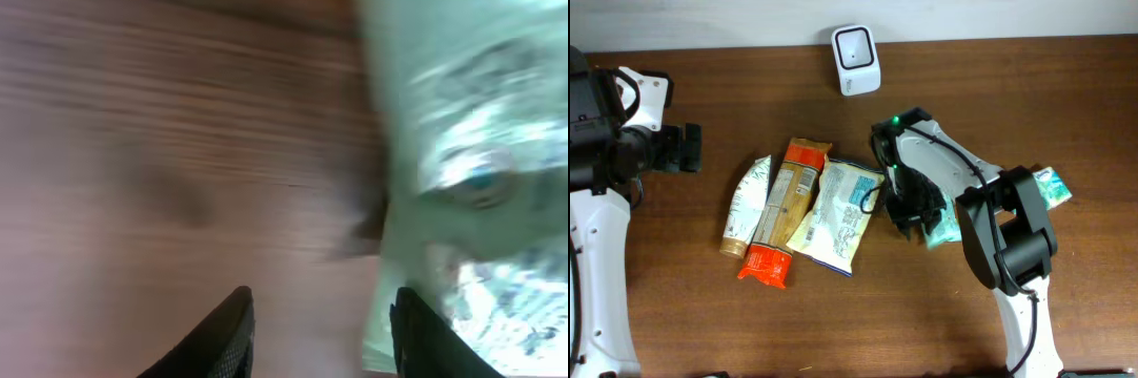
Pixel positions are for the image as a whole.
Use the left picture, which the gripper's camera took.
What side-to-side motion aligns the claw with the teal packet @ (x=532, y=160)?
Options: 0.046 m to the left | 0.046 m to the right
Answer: 0.046 m to the right
